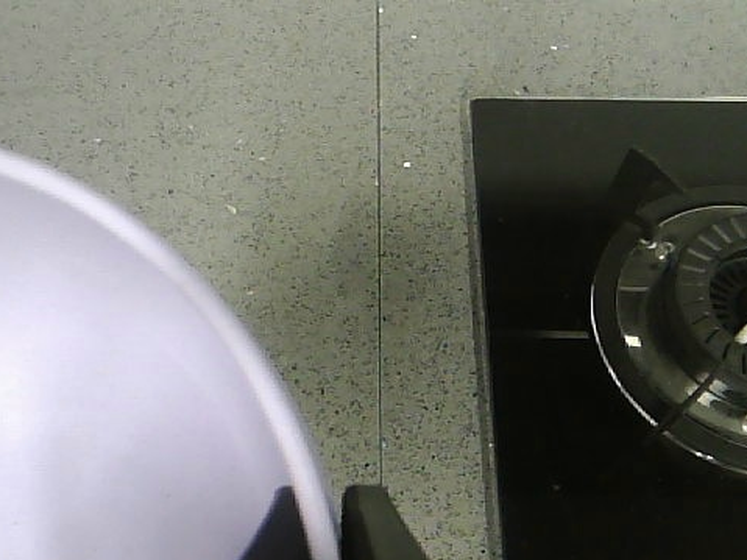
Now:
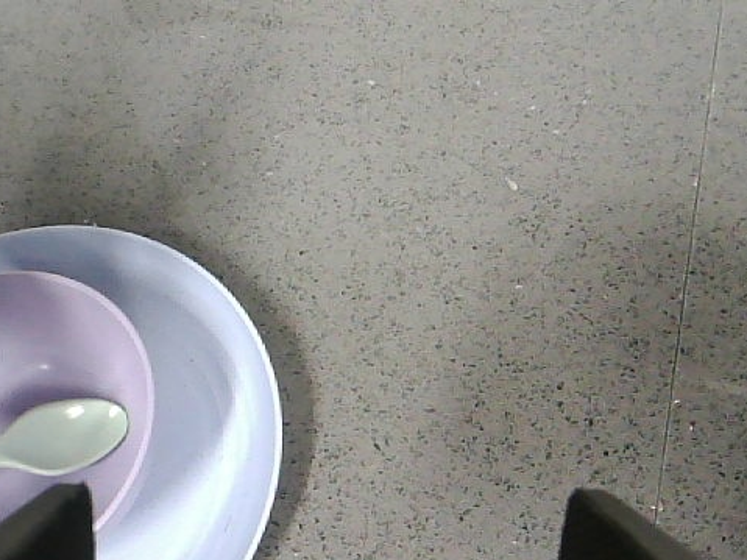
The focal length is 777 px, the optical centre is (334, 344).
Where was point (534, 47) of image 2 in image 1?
[233, 89]
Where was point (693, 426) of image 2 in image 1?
[399, 375]
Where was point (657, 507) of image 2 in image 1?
[381, 445]
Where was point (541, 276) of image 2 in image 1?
[267, 280]
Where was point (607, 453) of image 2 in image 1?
[338, 411]
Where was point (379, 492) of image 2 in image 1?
hidden
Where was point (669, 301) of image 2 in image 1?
[369, 281]
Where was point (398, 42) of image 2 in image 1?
[116, 101]
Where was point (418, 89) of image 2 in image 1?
[140, 140]
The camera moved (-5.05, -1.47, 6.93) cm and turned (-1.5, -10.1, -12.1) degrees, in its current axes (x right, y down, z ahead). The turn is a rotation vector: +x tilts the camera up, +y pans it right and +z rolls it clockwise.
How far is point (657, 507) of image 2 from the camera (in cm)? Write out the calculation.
Same point in image 1: (381, 445)
Lens distortion: small
Without the rotation = (381, 445) rotated by (1.5, 10.1, 12.1) degrees = (499, 449)
Parallax in x = 499 - 657 = -158 px
Pixels from centre = 499 - 334 = 165 px
Depth = (focal length · move right - pixels from centre · move ahead) / parallax = (777 · (-5.05) - 165 · 6.93) / (-158) = (-3923.85 - 1143.45) / (-158) = -5067.3 / (-158) = 32.1 cm
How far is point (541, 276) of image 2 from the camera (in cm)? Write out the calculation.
Same point in image 1: (267, 280)
Lens distortion: small
Without the rotation = (267, 280) rotated by (1.5, 10.1, 12.1) degrees = (420, 261)
Parallax in x = 420 - 541 = -121 px
Pixels from centre = 420 - 334 = 86 px
Depth = (focal length · move right - pixels from centre · move ahead) / parallax = (777 · (-5.05) - 86 · 6.93) / (-121) = (-3923.85 - 595.98) / (-121) = -4519.83 / (-121) = 37.4 cm
